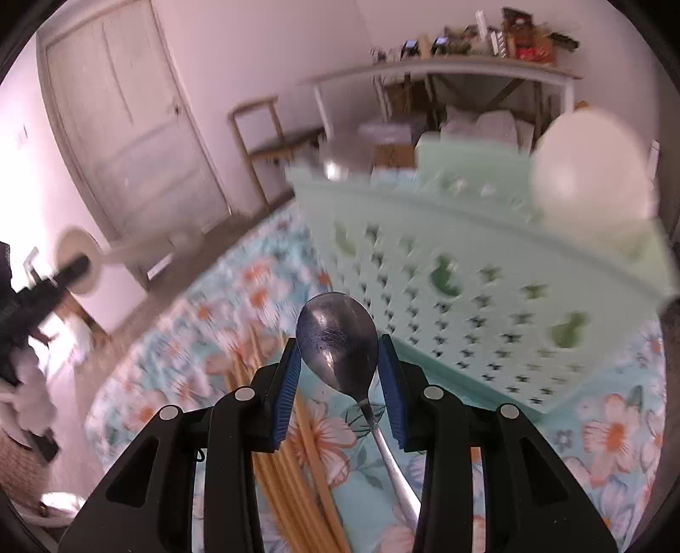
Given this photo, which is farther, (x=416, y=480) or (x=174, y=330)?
(x=174, y=330)

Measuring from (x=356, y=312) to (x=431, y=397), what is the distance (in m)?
0.058

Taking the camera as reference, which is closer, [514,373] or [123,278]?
[514,373]

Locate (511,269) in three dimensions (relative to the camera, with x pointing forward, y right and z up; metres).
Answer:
(0.075, 0.060, 0.004)

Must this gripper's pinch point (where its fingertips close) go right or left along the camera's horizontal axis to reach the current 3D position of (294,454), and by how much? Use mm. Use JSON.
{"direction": "left", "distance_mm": 28}

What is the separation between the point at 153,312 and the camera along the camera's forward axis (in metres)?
1.179

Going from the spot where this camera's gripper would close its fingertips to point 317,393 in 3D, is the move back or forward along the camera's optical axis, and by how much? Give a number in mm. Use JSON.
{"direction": "forward", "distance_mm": 44}

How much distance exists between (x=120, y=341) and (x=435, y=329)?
1.641 meters

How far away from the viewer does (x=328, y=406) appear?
165 mm

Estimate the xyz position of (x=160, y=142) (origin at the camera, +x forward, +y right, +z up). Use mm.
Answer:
(1177, -1093, 856)

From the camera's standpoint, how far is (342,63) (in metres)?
1.584

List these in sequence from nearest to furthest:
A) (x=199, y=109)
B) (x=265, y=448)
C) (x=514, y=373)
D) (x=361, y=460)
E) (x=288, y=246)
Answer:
1. (x=265, y=448)
2. (x=514, y=373)
3. (x=361, y=460)
4. (x=288, y=246)
5. (x=199, y=109)

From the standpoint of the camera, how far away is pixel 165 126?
114.8 centimetres

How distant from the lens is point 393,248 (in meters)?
0.114

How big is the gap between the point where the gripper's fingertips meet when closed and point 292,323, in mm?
91

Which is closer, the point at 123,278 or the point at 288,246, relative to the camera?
the point at 288,246

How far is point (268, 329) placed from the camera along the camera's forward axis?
0.217 meters

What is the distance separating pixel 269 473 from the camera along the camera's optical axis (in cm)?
13.2

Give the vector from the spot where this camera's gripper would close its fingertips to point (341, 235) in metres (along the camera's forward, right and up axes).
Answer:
(0.007, 0.001, 0.060)

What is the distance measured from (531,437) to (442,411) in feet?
0.097

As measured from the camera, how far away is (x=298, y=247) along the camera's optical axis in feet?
0.935

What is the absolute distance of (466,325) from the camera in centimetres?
11.4

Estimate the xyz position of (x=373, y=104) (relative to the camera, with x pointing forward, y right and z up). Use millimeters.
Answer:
(1952, 331, 1589)

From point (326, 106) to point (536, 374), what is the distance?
136.7 centimetres

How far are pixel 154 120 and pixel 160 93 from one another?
18.0 centimetres

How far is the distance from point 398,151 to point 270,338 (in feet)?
3.977

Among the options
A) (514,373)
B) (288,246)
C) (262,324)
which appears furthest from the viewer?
(288,246)
